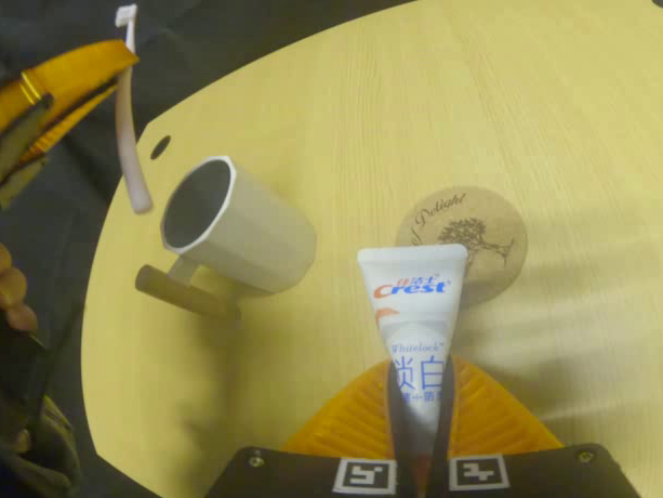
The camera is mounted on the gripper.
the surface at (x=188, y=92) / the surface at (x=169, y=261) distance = 45.5 centimetres
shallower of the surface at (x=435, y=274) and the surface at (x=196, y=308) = the surface at (x=435, y=274)
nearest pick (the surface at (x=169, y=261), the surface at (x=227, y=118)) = the surface at (x=169, y=261)
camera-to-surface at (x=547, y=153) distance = 21.4 centimetres
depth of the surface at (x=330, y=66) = 40.1 centimetres
